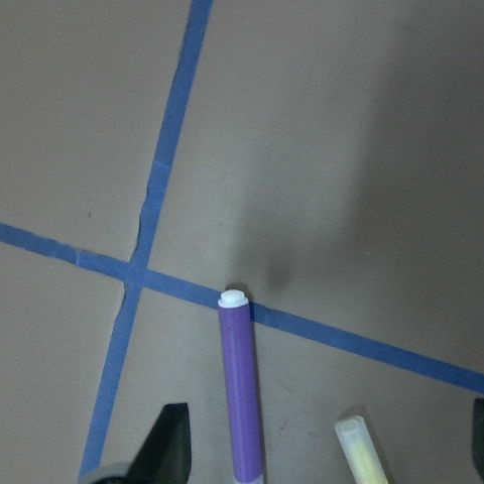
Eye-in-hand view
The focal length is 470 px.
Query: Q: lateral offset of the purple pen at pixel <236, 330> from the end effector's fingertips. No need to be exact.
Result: 0.04 m left, roughly.
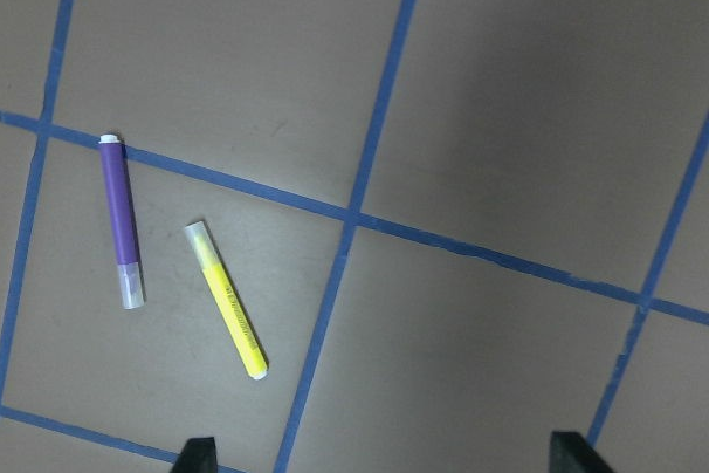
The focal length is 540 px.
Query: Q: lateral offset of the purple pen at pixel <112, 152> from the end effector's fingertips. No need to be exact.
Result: 0.18 m left, roughly.
